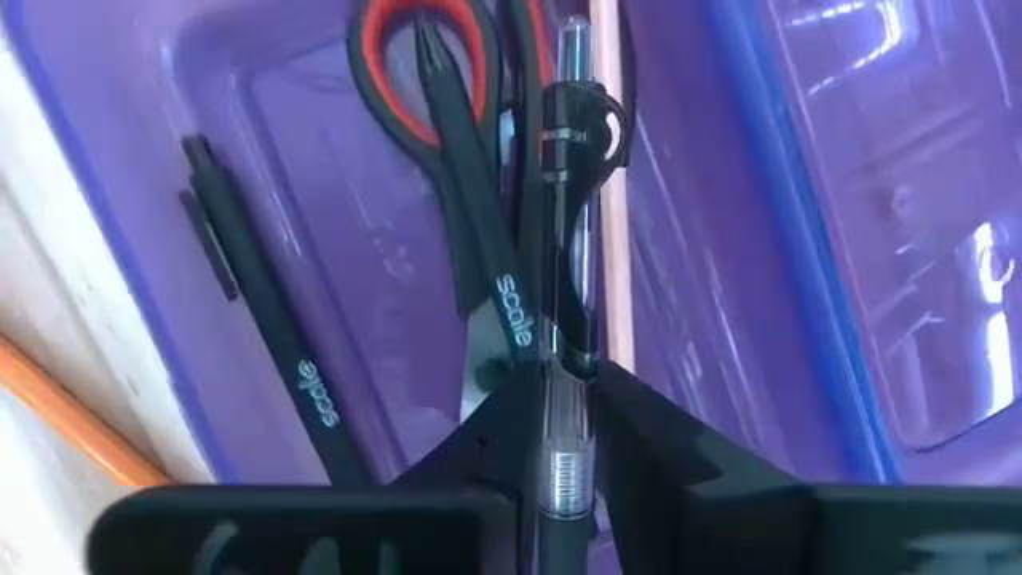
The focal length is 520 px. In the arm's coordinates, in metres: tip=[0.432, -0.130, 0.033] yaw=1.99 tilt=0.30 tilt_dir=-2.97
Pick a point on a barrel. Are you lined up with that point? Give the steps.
Barrel: pixel (559, 417)
Spot straight below the gripper: (565, 379)
Error right in the picture ≈ -0.003 m
Error up in the picture ≈ -0.004 m
Picture right, in the arm's axes = (cos(yaw), sin(yaw)) = (cos(1.99), sin(1.99)) = (-0.407, 0.913)
Picture up, in the arm's axes = (-sin(yaw), cos(yaw)) = (-0.913, -0.407)
Move = error right · picture right + error up · picture up = -0.003 · (-0.407, 0.913) + (-0.004) · (-0.913, -0.407) = (0.005, -0.001) m
New position = tip + move = (0.432, -0.130) + (0.005, -0.001) = (0.437, -0.131) m
Distance to move = √(0.005² + (-0.001)²) = 0.005 m
Lined up (within 0.02 m)? 0.005 < 0.02, so yes
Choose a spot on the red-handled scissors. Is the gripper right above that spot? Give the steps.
Red-handled scissors: pixel (419, 61)
Spot straight below the gripper: (565, 379)
Error right in the picture ≈ -0.033 m
Error up in the picture ≈ 0.076 m
Picture right, in the arm's axes = (cos(yaw), sin(yaw)) = (cos(1.99), sin(1.99)) = (-0.407, 0.913)
Picture up, in the arm's axes = (-sin(yaw), cos(yaw)) = (-0.913, -0.407)
Move = error right · picture right + error up · picture up = -0.033 · (-0.407, 0.913) + 0.076 · (-0.913, -0.407) = (-0.056, -0.061) m
New position = tip + move = (0.432, -0.130) + (-0.056, -0.061) = (0.376, -0.191) m
Distance to move = √((-0.056)² + (-0.061)²) = 0.083 m
Lined up (within 0.02 m)? 0.083 ≥ 0.02, so no
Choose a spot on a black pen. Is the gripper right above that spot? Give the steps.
Black pen: pixel (564, 240)
Spot straight below the gripper: (565, 379)
Error right in the picture ≈ -0.002 m
Error up in the picture ≈ 0.029 m
Picture right, in the arm's axes = (cos(yaw), sin(yaw)) = (cos(1.99), sin(1.99)) = (-0.407, 0.913)
Picture up, in the arm's axes = (-sin(yaw), cos(yaw)) = (-0.913, -0.407)
Move = error right · picture right + error up · picture up = -0.002 · (-0.407, 0.913) + 0.029 · (-0.913, -0.407) = (-0.026, -0.014) m
New position = tip + move = (0.432, -0.130) + (-0.026, -0.014) = (0.406, -0.144) m
Distance to move = √((-0.026)² + (-0.014)²) = 0.030 m
Lined up (within 0.02 m)? 0.030 ≥ 0.02, so no
